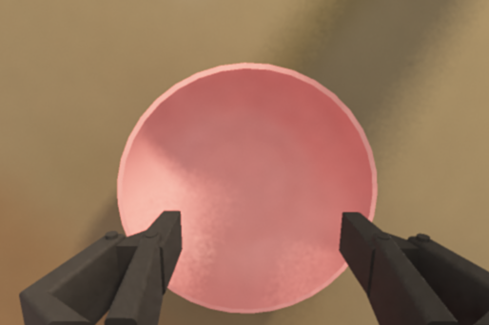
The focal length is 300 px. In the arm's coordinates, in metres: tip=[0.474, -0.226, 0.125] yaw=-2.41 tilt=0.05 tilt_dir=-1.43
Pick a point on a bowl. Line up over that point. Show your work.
Bowl: pixel (249, 183)
Going straight down, the gripper lands at: (250, 183)
Offset right in the picture ≈ -0.001 m
Offset up in the picture ≈ 0.000 m
Picture right, in the arm's axes = (cos(yaw), sin(yaw)) = (cos(-2.41), sin(-2.41)) = (-0.744, -0.668)
Picture up, in the arm's axes = (-sin(yaw), cos(yaw)) = (0.668, -0.744)
Move = offset right * picture right + offset up * picture up = -0.001 * (-0.744, -0.668) + 0.000 * (0.668, -0.744) = (0.001, 0.001) m
Target = tip + move = (0.474, -0.226) + (0.001, 0.001) = (0.475, -0.225) m
Distance to move = sqrt(0.001^2 + 0.001^2) = 0.001 m
Lined up before the move (within 0.02 m)? 0.001 < 0.02, so yes
